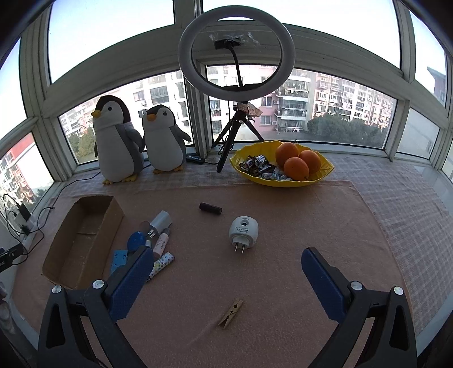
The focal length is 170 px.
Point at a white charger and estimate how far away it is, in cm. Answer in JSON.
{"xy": [160, 221], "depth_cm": 35.1}
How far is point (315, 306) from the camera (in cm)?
22.7
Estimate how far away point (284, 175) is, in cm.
44.9
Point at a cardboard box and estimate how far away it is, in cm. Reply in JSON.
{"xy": [82, 241], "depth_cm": 33.9}
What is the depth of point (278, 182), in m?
0.40
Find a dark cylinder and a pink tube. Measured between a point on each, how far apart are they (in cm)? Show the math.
Dark cylinder: at (210, 208), depth ≈ 39.8 cm
Pink tube: at (161, 244), depth ≈ 32.3 cm
Offset in the image plane ≈ 11.6 cm
Depth offset = 39.8 − 32.3 = 7.5 cm
Straight-line distance = √(offset in the image plane² + depth offset²) = √(11.6² + 7.5²) = 13.8 cm
